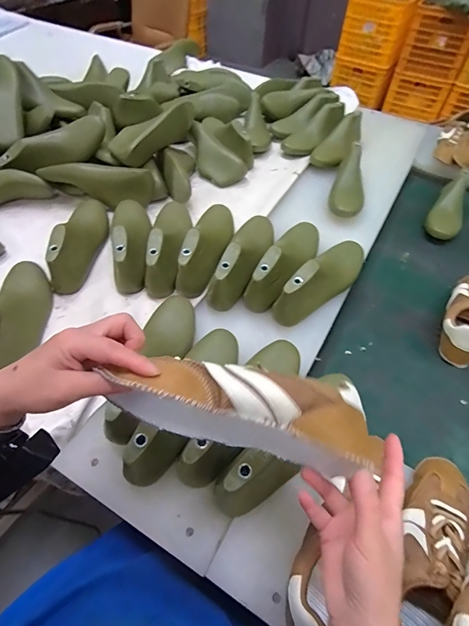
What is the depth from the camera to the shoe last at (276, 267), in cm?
63.9
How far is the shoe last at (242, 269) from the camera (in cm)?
64.8
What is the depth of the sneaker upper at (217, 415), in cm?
30.1
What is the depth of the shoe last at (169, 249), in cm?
67.9
